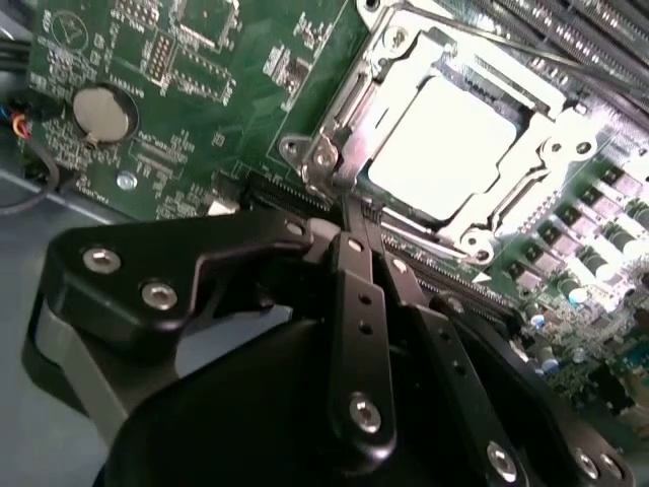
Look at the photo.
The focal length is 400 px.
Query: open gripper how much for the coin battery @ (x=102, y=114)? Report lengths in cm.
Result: 2.2
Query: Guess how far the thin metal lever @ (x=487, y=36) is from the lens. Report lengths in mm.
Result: 129
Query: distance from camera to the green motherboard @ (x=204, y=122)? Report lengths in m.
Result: 0.150
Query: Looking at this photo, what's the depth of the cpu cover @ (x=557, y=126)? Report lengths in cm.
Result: 14.1
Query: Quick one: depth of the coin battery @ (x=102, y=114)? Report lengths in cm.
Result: 14.4
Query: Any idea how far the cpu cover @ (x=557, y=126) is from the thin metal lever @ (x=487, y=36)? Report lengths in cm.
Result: 4.1
